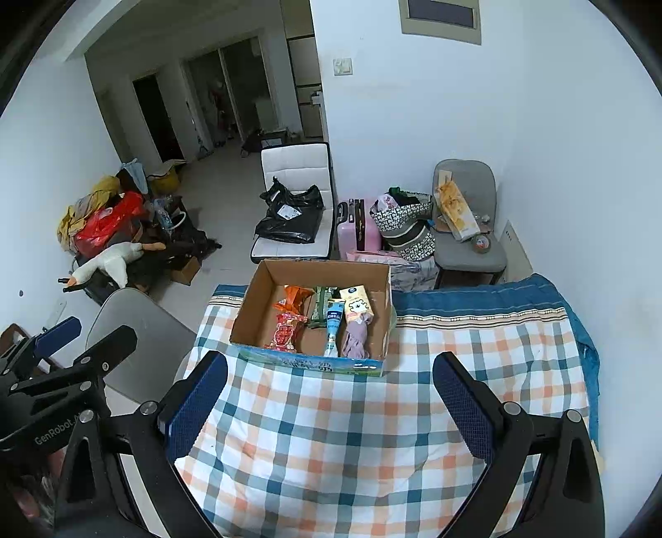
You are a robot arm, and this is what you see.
Prompt: What's the difference between how far the point at x=506, y=196 is and how far the point at x=186, y=333 is from the camera (centimeters)?
Response: 15.3 cm

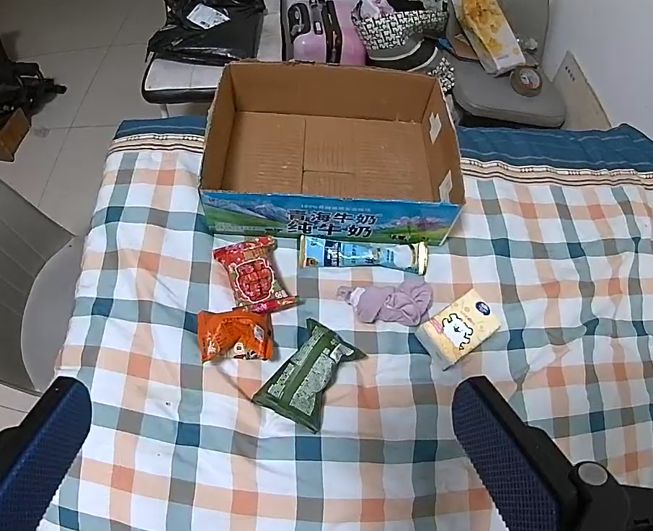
Prompt: What's the difference between how far the point at x=531, y=232 is and how far the point at x=140, y=476 is from the camera (centimeters)?
Response: 21.9 cm

